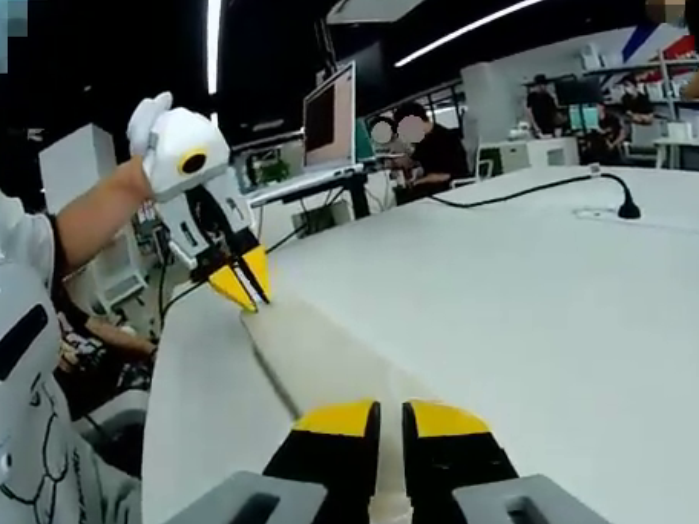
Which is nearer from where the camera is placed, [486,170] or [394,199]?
[394,199]

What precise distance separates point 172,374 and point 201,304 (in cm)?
18.9

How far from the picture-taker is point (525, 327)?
203 mm

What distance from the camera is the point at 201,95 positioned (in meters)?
4.233

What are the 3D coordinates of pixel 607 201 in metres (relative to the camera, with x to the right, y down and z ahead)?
(0.439, -0.104, 0.419)

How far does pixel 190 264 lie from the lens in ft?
0.848

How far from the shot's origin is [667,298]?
0.158 metres

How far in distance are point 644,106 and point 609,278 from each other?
4.639m

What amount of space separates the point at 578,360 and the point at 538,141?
11.672 ft

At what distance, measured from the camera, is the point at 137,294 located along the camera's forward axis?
245.0 centimetres

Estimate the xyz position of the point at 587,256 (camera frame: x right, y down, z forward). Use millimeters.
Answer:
(244, -4, 268)

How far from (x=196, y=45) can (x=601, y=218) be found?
4.149m

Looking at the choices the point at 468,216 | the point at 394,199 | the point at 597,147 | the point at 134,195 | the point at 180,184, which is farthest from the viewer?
the point at 597,147

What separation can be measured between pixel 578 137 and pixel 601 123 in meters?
0.371

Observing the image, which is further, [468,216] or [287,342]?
[468,216]

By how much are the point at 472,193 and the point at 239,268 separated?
1.985 ft

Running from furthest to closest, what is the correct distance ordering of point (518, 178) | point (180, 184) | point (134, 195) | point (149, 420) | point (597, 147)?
point (597, 147)
point (518, 178)
point (134, 195)
point (180, 184)
point (149, 420)

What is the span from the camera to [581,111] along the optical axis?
2.719 m

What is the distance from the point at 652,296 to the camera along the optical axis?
17.0 centimetres

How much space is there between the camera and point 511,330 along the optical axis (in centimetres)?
20.6

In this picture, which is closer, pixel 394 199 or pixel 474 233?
pixel 474 233

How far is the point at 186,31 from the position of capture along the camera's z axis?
2.508m

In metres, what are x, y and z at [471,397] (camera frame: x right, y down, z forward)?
(0.066, 0.077, 0.160)
